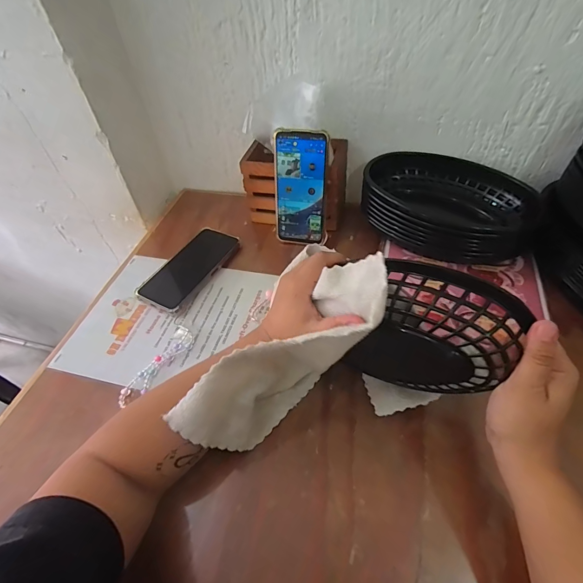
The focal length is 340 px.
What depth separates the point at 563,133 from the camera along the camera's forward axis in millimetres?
441

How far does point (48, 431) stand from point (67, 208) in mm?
423

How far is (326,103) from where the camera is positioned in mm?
484

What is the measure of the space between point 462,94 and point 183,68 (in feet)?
1.285

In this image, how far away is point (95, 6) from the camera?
1.408 feet

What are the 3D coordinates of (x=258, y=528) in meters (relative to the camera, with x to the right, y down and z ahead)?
(-0.030, 0.216, 0.305)

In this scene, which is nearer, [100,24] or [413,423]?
[413,423]

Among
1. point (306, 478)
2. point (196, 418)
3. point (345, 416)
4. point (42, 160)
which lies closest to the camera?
point (196, 418)

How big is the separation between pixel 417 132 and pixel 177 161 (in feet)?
1.330

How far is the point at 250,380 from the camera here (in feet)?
1.037

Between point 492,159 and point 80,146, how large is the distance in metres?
0.609

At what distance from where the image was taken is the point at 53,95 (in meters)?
0.460

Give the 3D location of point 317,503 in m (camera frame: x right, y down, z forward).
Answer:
(0.024, 0.198, 0.312)

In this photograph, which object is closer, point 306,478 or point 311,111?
point 306,478

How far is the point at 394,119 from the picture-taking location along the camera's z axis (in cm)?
48.6

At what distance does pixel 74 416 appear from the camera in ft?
1.270

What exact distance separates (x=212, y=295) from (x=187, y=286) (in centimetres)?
3.9

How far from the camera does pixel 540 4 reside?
36.0 centimetres

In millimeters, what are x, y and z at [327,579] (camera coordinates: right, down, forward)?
(30, 239, 277)

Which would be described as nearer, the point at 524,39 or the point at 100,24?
the point at 524,39

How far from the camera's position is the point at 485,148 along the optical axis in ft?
1.578

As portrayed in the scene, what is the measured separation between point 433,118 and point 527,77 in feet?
0.357

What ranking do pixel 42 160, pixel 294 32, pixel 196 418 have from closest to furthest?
pixel 196 418 < pixel 294 32 < pixel 42 160
